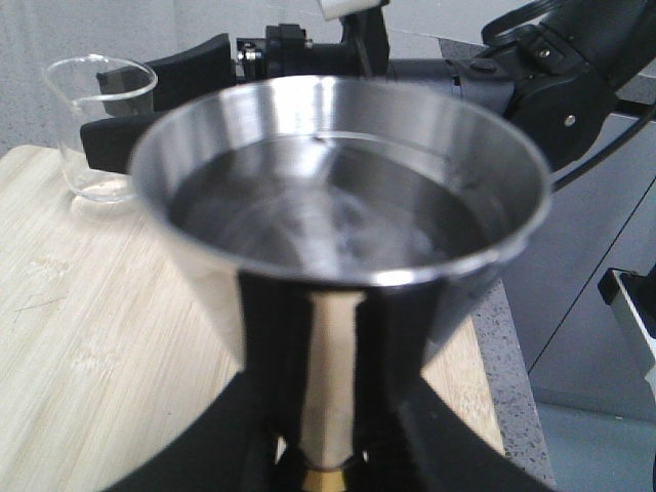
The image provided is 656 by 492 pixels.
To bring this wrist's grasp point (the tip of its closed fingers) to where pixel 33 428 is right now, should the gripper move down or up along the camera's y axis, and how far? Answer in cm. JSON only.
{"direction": "down", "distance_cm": 4.1}

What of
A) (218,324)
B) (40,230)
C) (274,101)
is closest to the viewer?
(218,324)

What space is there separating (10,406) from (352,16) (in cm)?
20.8

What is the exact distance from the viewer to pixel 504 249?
0.161ft

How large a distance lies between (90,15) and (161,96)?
1.285 ft

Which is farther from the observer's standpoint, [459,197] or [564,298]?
[564,298]

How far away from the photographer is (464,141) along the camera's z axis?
73mm

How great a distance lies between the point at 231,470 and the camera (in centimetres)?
6.3

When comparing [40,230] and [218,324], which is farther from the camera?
[40,230]

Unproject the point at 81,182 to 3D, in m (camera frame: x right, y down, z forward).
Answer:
(-0.138, -0.024, 0.284)

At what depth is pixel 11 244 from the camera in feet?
0.83

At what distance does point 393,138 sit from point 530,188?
25mm

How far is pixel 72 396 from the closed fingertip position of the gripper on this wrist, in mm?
132

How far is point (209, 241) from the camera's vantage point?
0.234 feet

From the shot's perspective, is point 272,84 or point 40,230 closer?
point 272,84

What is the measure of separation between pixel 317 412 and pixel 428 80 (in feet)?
0.75

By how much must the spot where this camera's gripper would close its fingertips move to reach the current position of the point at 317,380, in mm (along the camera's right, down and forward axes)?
(-1, -17, -63)

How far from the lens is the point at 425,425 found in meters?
0.07

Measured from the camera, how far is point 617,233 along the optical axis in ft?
2.92

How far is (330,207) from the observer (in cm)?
8.1

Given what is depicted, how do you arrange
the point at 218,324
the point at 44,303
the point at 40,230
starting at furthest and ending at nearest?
the point at 40,230 > the point at 44,303 > the point at 218,324

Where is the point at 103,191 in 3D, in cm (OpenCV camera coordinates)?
(-12.8, -1.9, 28.8)

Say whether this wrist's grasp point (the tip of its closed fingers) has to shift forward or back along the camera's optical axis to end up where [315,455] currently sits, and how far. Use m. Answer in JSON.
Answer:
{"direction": "back", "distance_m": 0.043}

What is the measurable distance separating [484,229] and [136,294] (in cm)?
20.7

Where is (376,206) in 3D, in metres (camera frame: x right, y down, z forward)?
(0.008, -0.003, 0.080)

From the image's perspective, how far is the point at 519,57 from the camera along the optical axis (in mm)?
274

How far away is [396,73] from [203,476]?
226 millimetres
